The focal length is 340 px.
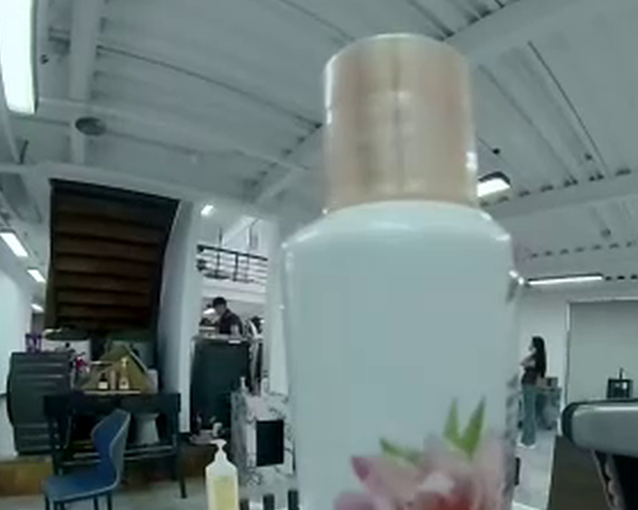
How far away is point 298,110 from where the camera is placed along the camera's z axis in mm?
2665

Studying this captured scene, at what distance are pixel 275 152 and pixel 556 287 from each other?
16.546 feet

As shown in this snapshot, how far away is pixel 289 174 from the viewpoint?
319.0 cm

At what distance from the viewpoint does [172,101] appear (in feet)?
8.47

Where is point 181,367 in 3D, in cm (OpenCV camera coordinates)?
(-138.9, 102.5, 328.4)

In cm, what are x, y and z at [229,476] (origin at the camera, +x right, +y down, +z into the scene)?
(-32.9, 70.1, 98.6)

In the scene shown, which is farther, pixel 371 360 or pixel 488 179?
pixel 488 179

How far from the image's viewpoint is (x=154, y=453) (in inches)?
95.16

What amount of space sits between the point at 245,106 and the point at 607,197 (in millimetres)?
3002

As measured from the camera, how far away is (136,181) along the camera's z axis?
3.27 meters

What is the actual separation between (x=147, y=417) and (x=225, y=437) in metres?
0.78

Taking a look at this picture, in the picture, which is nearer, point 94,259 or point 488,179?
point 488,179

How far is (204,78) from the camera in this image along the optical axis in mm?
2359

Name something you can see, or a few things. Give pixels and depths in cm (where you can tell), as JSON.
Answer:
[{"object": "tan cap", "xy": [401, 122], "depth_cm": 5.6}, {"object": "bottle", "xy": [401, 463]}]

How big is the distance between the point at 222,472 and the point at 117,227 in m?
3.62

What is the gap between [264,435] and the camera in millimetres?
2791

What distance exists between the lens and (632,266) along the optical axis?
403.0 centimetres

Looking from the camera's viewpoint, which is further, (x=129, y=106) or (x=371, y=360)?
(x=129, y=106)
